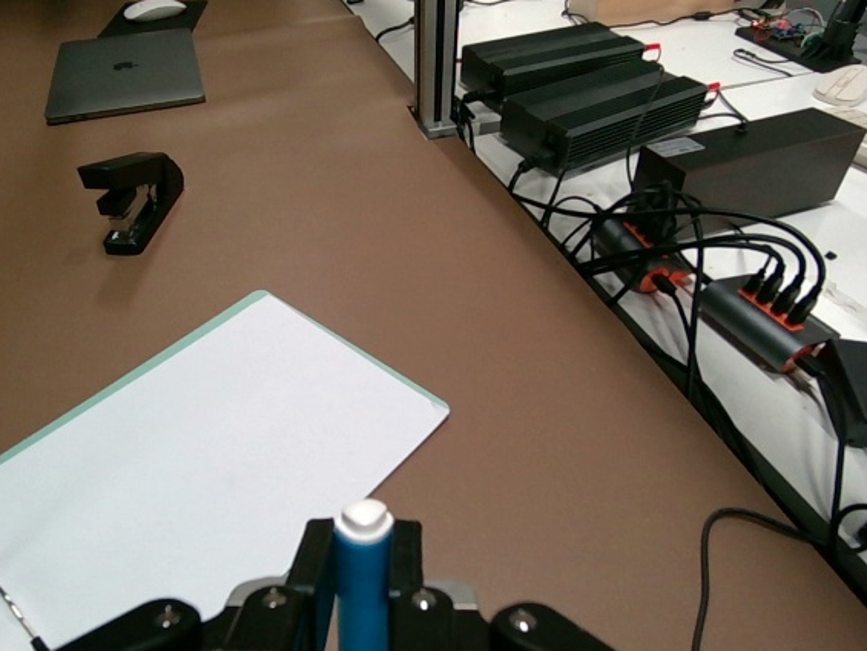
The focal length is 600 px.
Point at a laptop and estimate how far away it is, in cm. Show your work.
Location: (111, 76)
Opposite edges: (51, 84), (197, 62)
Size in pixels = √((197 − 51)² + (84 − 62)²) = 148 px
Physical size ≈ 21.2 cm
Distance = focal length × physical size ÷ size in pixels = 600 × 21.2 ÷ 148 = 85.9 cm
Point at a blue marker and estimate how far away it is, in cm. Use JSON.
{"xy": [362, 525], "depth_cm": 14.8}
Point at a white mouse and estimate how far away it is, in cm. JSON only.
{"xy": [847, 86], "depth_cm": 84.3}
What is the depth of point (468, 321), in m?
0.516
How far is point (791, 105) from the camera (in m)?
0.840
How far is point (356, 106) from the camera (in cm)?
83.0
